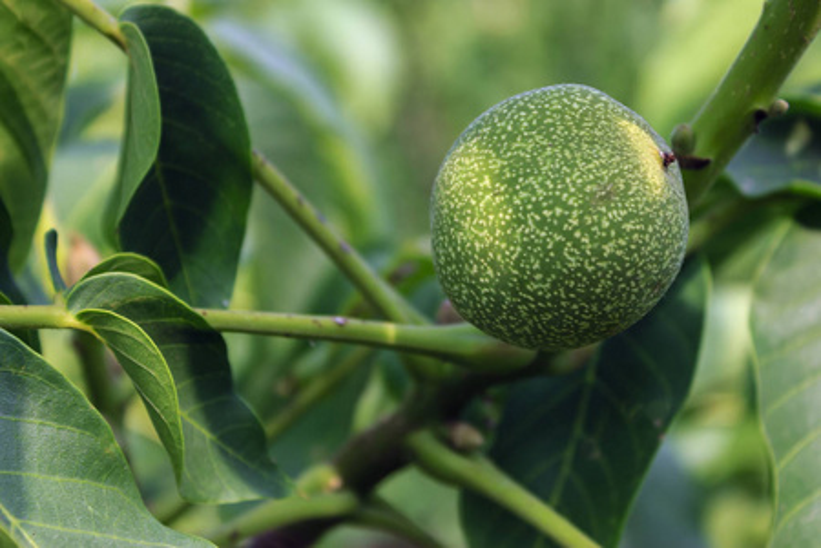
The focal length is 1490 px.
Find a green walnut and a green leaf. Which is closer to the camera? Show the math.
Green walnut: at (557, 220), depth ≈ 24.1 cm
Green leaf: at (185, 159), depth ≈ 29.4 cm
Depths: 24.1 < 29.4
Answer: green walnut
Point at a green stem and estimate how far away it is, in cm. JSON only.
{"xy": [380, 335], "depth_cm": 27.2}
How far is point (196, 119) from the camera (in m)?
0.292
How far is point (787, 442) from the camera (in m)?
0.290
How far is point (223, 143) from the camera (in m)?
0.290
